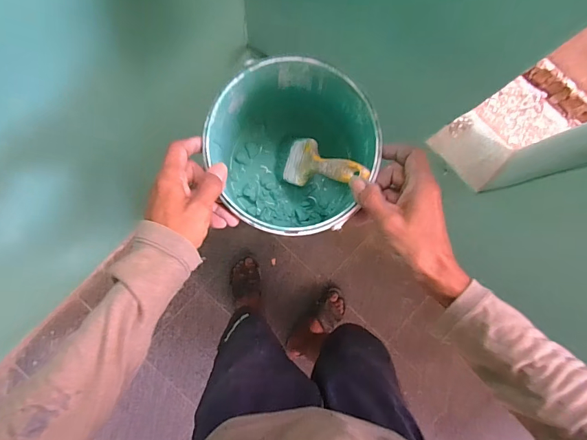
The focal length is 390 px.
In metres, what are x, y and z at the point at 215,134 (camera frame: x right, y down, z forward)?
(-0.087, -0.095, 0.430)

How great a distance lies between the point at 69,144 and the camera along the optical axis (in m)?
0.793

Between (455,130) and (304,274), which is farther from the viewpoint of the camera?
(304,274)

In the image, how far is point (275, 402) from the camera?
0.597 m

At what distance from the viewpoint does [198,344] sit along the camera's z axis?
1336 millimetres

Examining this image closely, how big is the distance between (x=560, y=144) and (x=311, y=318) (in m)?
0.941

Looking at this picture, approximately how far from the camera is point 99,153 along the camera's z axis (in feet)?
2.719

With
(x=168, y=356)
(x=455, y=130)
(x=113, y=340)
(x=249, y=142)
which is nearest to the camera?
(x=113, y=340)

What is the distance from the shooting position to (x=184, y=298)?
4.407 feet

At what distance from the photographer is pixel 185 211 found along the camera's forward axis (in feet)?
1.122

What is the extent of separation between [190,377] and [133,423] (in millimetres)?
244

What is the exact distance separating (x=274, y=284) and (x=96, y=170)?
2.297 ft

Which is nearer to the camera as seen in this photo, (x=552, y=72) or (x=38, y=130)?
(x=38, y=130)

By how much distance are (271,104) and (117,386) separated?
0.395 meters

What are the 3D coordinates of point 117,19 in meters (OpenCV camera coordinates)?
(-0.275, -0.312, 0.604)

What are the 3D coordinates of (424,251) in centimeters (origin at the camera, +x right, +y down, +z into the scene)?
(11.8, 2.9, 35.1)

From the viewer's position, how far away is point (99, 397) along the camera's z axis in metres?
0.295

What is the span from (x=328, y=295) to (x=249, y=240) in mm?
340

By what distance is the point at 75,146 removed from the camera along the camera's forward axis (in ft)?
2.629

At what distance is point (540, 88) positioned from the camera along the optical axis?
1455 mm

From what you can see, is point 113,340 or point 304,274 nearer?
point 113,340

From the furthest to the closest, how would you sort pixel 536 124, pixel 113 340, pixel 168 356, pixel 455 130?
1. pixel 536 124
2. pixel 168 356
3. pixel 455 130
4. pixel 113 340

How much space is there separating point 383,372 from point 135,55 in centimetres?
72.8
